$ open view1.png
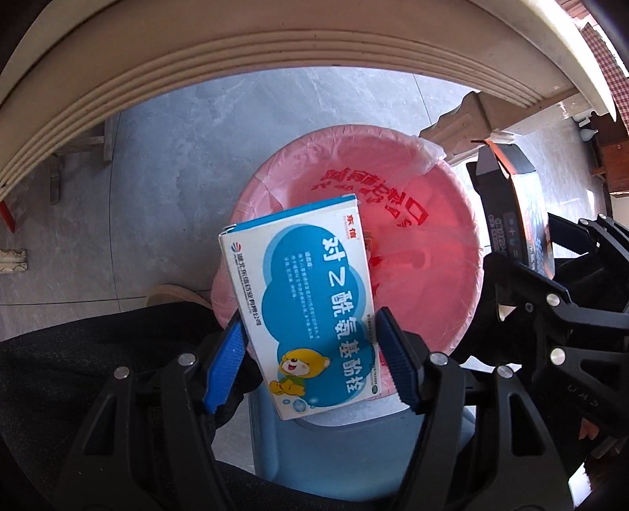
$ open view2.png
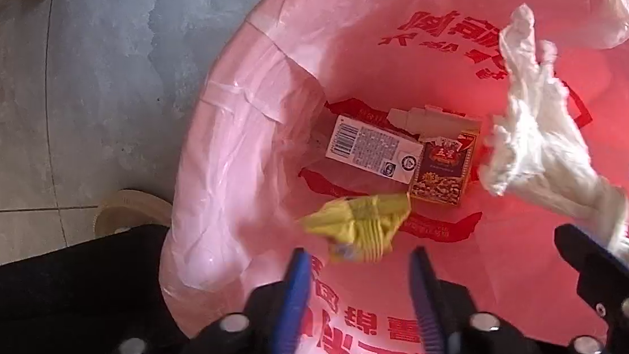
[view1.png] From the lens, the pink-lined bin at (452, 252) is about 25 cm away.
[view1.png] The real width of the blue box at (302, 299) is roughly 6 cm.
